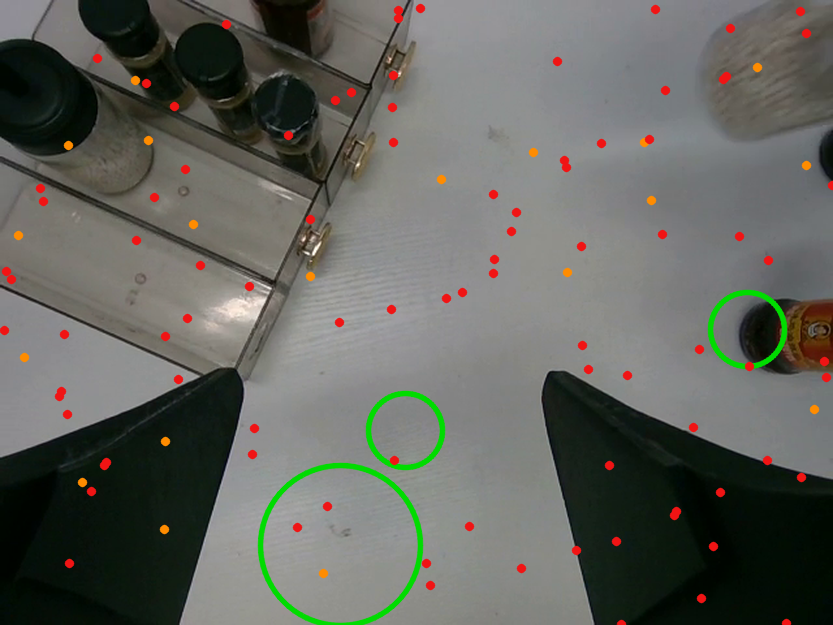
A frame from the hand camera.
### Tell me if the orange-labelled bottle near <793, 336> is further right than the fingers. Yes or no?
yes

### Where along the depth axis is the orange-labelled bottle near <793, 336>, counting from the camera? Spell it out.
forty centimetres

